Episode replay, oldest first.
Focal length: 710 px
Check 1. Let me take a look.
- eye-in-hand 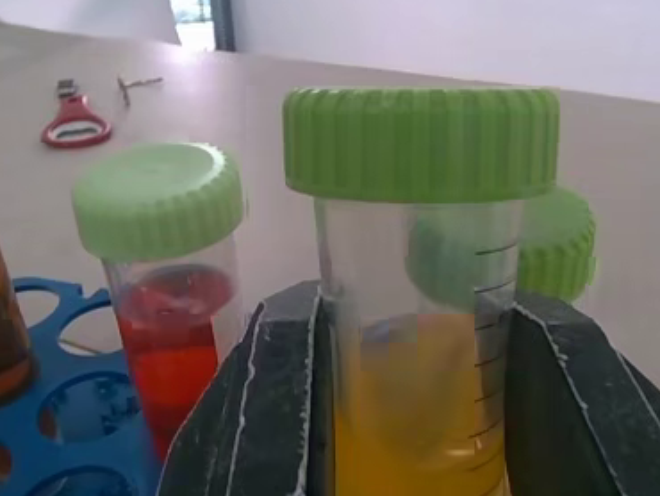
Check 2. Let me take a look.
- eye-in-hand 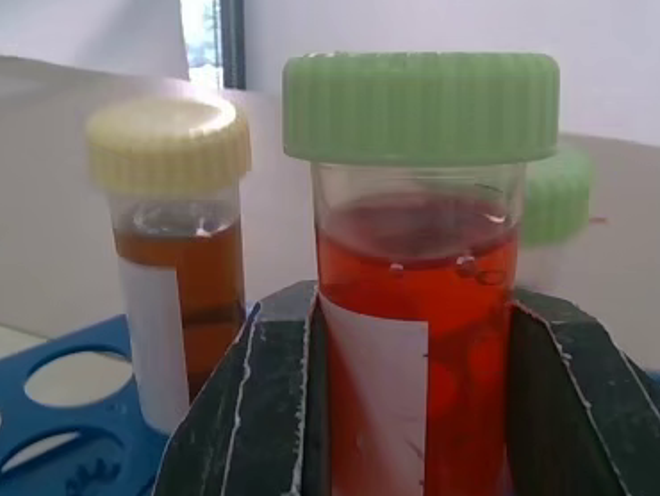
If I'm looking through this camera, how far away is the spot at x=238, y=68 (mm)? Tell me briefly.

Its depth is about 962 millimeters.

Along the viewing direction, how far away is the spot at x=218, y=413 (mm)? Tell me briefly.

66 millimeters or so.

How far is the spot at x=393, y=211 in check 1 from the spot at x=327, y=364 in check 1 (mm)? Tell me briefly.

Somewhere around 20 millimeters.

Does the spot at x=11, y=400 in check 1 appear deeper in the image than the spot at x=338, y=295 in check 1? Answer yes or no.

yes

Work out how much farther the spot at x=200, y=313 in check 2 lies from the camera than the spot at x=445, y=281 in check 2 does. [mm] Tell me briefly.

About 81 millimeters further away.

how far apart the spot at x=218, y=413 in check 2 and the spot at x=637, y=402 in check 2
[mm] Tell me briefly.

Close to 39 millimeters.

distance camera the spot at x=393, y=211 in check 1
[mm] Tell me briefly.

It's roughly 78 millimeters from the lens.

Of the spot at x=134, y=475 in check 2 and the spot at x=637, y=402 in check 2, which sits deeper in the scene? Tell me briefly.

The spot at x=134, y=475 in check 2 sits farther back.

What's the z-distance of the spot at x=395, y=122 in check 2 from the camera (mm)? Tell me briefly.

I'd say 73 millimeters.

